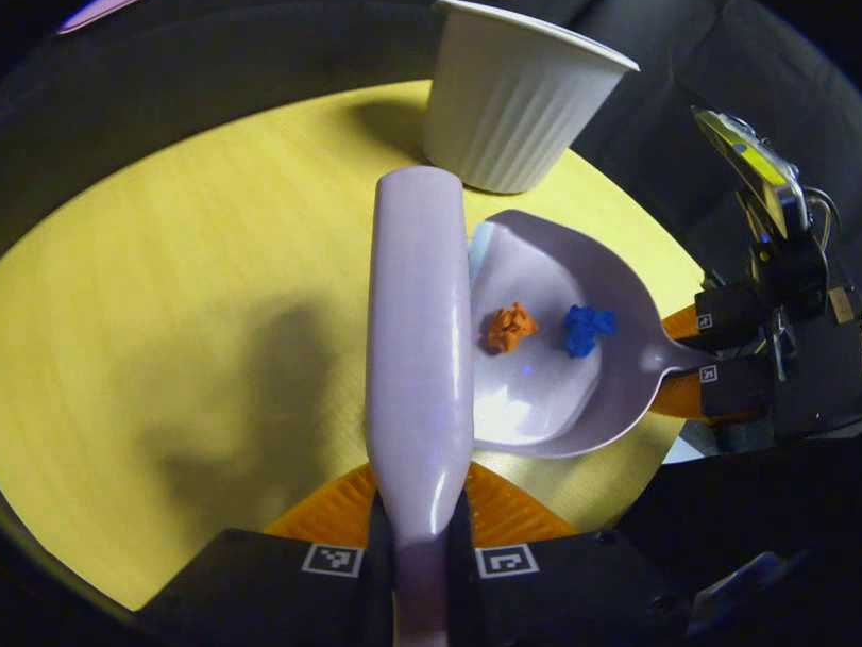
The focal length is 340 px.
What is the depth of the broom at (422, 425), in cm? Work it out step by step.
Physical size ≈ 3.5 cm
Edge pixels: (365, 425), (471, 426)
Apparent size = √((471 − 365)² + (426 − 425)²) = 106 px
Distance = focal length × physical size ÷ apparent size = 340 × 3.5 ÷ 106 = 11.2 cm
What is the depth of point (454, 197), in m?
0.137
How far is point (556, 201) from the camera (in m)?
0.329
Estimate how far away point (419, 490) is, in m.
0.095
